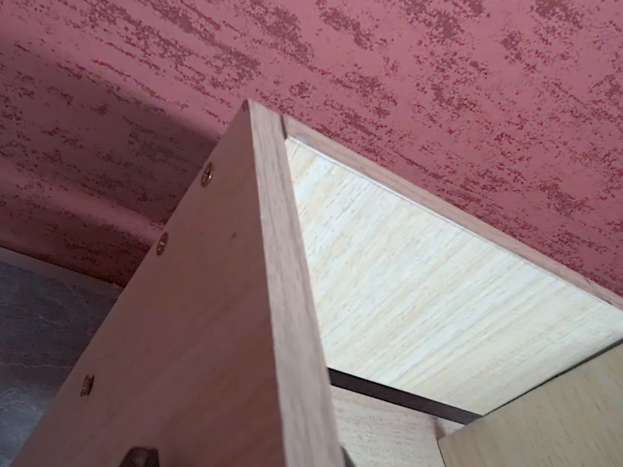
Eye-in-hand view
Of the point at <615, 412> and the point at <205, 181>, the shallower in depth is the point at <205, 181>.
Of the point at <115, 210> and the point at <478, 248>, the shallower in depth is the point at <478, 248>.
Of the point at <516, 178> and the point at <349, 324>, the shallower in depth is the point at <349, 324>.
The depth of the point at <28, 79> is 34.3 cm.
